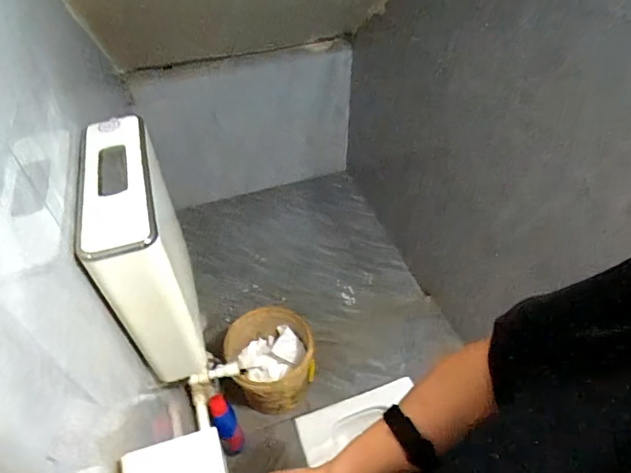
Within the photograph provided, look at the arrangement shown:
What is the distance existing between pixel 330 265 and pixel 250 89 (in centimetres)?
76.8

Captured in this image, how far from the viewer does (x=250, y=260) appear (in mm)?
1887

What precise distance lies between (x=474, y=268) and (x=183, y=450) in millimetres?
1354

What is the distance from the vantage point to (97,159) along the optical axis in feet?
2.411

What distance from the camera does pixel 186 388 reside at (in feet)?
3.589

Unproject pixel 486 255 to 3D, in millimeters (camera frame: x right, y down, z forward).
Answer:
(627, 70, 1611)

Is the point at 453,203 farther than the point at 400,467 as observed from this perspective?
Yes

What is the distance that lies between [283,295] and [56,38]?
1.172 m

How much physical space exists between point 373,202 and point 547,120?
1.097 meters

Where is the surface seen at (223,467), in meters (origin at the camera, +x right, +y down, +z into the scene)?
(-0.111, 0.278, 0.530)

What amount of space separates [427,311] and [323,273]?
0.443 m

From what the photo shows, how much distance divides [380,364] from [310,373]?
0.336 metres

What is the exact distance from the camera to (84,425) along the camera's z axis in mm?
492

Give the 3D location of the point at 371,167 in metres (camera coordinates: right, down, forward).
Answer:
(0.250, -0.306, 1.952)

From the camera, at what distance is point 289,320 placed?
4.672 ft

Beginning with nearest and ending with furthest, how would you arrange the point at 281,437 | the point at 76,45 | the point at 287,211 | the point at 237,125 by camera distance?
the point at 281,437 → the point at 76,45 → the point at 237,125 → the point at 287,211

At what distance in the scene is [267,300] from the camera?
5.746ft

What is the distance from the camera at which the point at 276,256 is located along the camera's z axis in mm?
1890

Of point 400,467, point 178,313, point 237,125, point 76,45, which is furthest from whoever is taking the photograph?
point 237,125

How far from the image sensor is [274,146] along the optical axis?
1965 mm

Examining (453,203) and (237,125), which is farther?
(237,125)

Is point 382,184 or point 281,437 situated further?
point 382,184

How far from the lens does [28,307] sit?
0.428 meters
